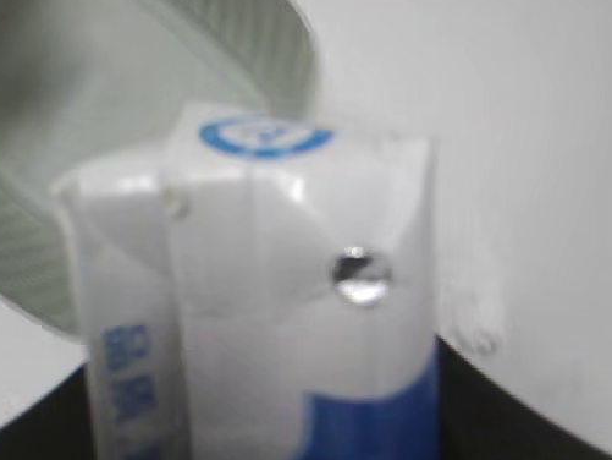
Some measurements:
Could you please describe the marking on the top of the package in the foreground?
It has a blue, rounded logo-like marking on its top.
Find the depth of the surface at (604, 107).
around 35.2 cm
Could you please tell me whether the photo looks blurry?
Yes, it looks blurry.
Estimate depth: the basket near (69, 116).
around 35.4 cm
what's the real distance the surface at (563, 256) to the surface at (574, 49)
around 12.0 cm
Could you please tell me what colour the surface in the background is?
The surface in the background is white or pale grey.
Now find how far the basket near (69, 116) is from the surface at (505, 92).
around 25.9 cm
